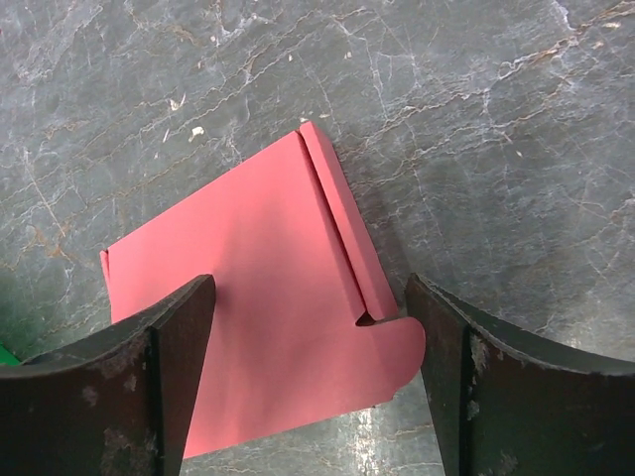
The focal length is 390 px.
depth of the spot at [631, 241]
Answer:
Roughly 0.125 metres
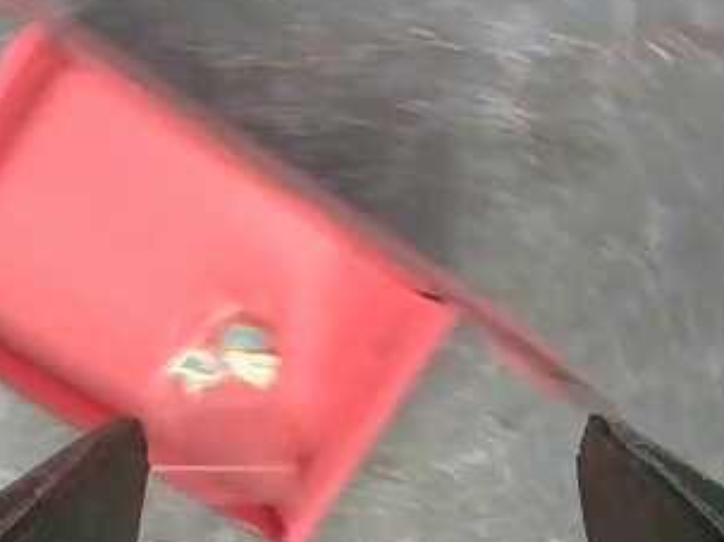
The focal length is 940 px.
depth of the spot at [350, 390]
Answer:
Roughly 0.264 metres
